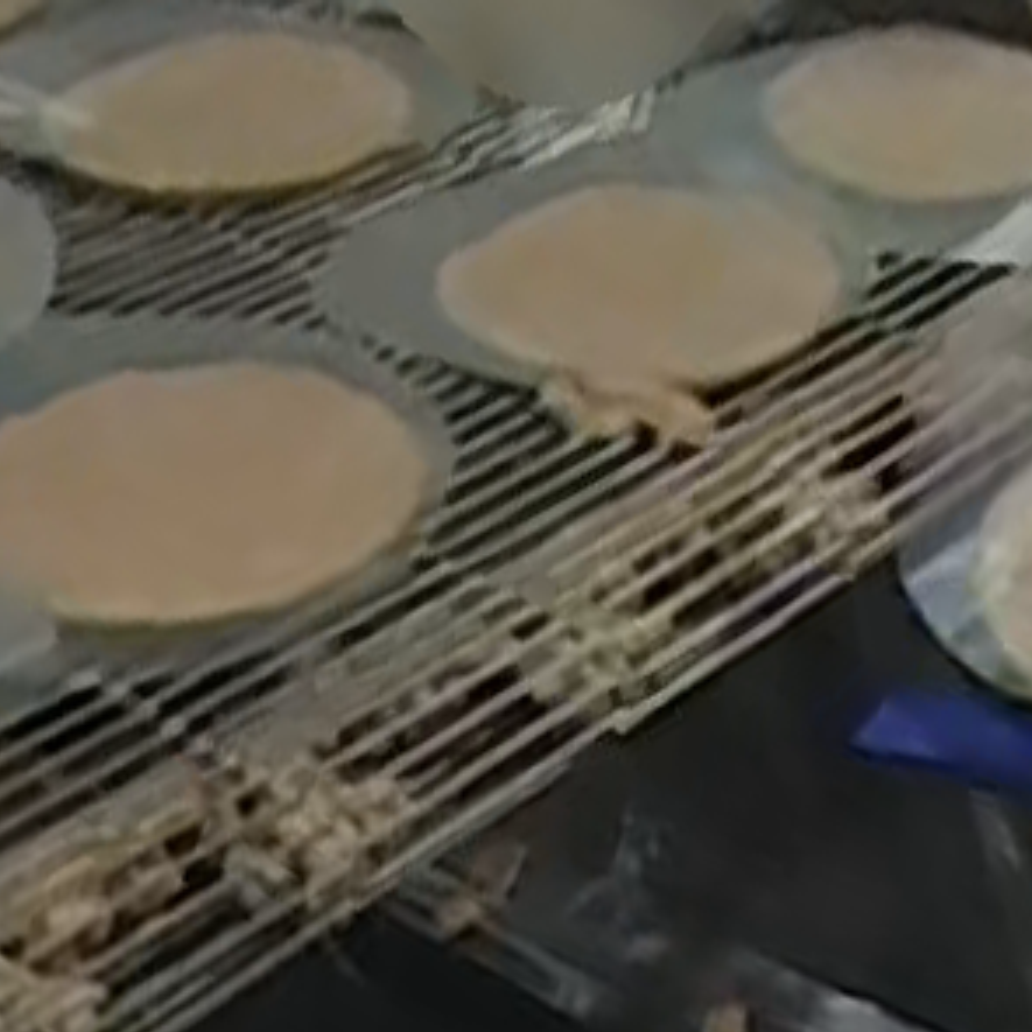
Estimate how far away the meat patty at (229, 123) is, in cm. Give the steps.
Endpoints: (43, 111), (415, 111)
Physical size ≈ 9.1 cm
Size in pixels = 415 - 43 = 372 px
Focal length ≈ 2390 px
Distance = focal length * physical size / size in pixels = 2390 * 9.1 / 372 = 58.5 cm
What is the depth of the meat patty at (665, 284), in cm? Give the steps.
Endpoints: (436, 272), (847, 304)
Physical size ≈ 9.0 cm
Size in pixels = sqrt((847 - 436)^2 + (304 - 272)^2) = 412 px
Distance = focal length * physical size / size in pixels = 2390 * 9.0 / 412 = 52.2 cm
